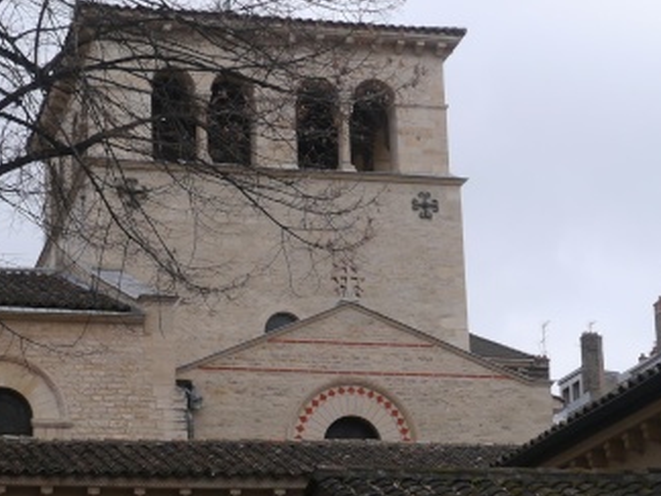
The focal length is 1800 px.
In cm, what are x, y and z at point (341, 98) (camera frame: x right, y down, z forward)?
(11, -149, 1825)

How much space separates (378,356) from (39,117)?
1707 cm

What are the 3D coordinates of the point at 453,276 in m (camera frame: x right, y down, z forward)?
(2.64, 0.61, 38.62)

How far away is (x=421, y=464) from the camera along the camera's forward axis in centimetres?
2606

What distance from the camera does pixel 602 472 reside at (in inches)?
636

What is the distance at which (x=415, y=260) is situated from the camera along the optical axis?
3849 centimetres

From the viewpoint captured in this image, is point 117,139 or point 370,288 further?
point 370,288

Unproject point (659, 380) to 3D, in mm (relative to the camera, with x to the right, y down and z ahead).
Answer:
(2901, 1166, 15805)

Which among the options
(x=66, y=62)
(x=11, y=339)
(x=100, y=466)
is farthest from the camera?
(x=11, y=339)

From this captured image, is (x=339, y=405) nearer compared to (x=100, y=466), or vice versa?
(x=100, y=466)

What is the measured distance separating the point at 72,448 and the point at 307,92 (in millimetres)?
8736

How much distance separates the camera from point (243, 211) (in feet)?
121

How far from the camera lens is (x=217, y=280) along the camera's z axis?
3683cm

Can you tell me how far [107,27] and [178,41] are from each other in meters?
1.81

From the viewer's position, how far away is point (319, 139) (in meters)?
18.3

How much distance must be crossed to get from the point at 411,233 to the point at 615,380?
101 feet

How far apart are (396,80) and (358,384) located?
9.57m

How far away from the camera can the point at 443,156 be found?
3962 cm

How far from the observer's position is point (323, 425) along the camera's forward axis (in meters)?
32.4

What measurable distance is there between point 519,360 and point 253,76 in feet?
62.3

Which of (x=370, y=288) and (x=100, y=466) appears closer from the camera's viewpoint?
(x=100, y=466)

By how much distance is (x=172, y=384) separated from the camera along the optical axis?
2967 centimetres

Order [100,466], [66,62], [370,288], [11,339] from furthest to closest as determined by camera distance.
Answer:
[370,288], [11,339], [100,466], [66,62]
